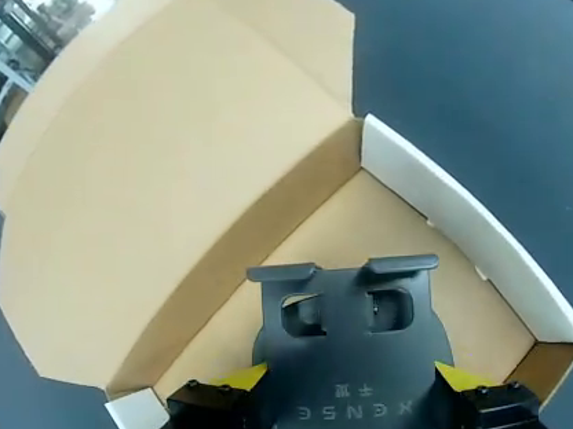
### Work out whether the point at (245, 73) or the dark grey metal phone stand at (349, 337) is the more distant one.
the point at (245, 73)

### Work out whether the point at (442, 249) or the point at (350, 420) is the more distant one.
the point at (442, 249)

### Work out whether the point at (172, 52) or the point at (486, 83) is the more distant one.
the point at (486, 83)

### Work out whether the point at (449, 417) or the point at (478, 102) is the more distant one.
the point at (478, 102)

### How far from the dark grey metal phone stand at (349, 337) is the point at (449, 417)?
4.6 cm

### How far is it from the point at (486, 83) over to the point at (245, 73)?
16.3 cm

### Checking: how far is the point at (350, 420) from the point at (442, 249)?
9.5 cm

